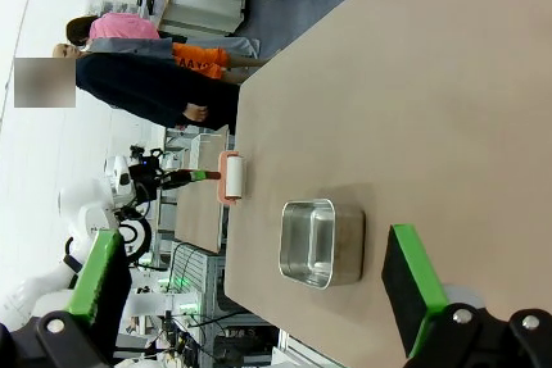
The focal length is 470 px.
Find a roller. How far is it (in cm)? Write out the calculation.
Location: (231, 164)
Opposite edges: (230, 151), (230, 204)
Size in pixels = 204 - 151 = 53 px
Real size: about 13.4 cm
Distance = focal length * real size / size in pixels = 470 * 13.4 / 53 = 118.8 cm
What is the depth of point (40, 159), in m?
4.180
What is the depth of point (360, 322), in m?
0.601
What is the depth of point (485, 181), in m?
0.440
